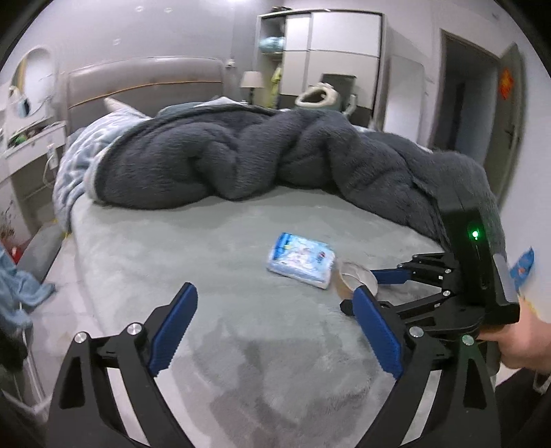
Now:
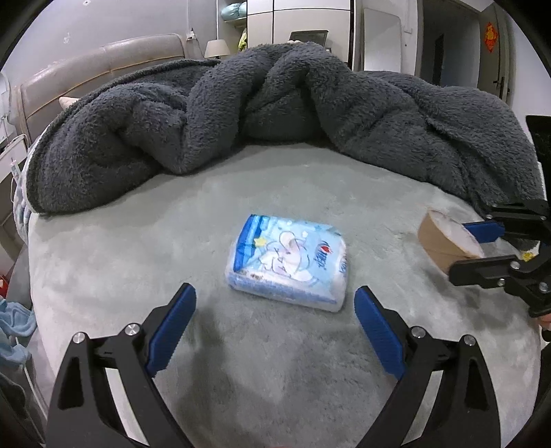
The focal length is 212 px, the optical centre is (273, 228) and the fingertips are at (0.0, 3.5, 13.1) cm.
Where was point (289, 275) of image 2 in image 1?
[301, 264]
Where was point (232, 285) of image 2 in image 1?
[269, 268]
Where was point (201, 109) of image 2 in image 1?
[252, 156]
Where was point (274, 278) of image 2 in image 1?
[293, 265]
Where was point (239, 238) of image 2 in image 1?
[276, 243]
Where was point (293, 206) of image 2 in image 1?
[307, 232]
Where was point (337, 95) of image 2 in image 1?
[347, 159]
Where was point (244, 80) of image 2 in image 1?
[284, 140]
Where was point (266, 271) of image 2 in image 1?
[289, 261]
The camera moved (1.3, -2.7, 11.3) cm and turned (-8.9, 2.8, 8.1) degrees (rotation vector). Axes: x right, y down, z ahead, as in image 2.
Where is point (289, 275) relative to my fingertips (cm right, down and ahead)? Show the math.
Same point in image 1: (301, 264)
Lens distortion: small
With the camera's turn undone = (301, 264) rotated by (8.9, -2.8, -8.1) degrees = (293, 227)
Disparity in y = 227 - 275 = -48 px
Pixels from centre = 227 - 228 = -1 px
Depth = (focal length * move down - pixels from centre * move ahead) / disparity = (212 * (-2.7) - (-1) * 11.3) / (-48) = (-572.4 - (-11.3)) / (-48) = -561.1 / (-48) = 11.7 cm
Right of the camera = (x - centre x) * depth / focal length = (289 - 273) * 11.7 / 212 = 0.9 cm
Down from the camera = (y - centre y) * depth / focal length = (275 - 228) * 11.7 / 212 = 2.6 cm
Offset = (right, down, depth) - fingertips = (0.9, 2.6, 11.7) - (0.0, 3.5, 13.1) = (0.9, -0.9, -1.4) cm
Between the fingers? maybe
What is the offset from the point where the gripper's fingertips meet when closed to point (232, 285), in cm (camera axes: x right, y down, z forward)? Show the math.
Same point in image 1: (269, 268)
Lens distortion: small
With the camera's turn undone = (269, 268) rotated by (8.9, -2.8, -8.1) degrees = (262, 236)
Disparity in y = 236 - 285 = -49 px
Pixels from centre = 236 - 228 = 8 px
Depth = (focal length * move down - pixels from centre * move ahead) / disparity = (212 * (-2.7) - 8 * 11.3) / (-49) = (-572.4 - 90.4) / (-49) = -662.8 / (-49) = 13.5 cm
Right of the camera ≈ -2.7 cm
Down from the camera ≈ 3.8 cm
Offset = (right, down, depth) - fingertips = (-2.7, 3.8, 13.5) - (0.0, 3.5, 13.1) = (-2.7, 0.3, 0.4) cm
Between the fingers? maybe
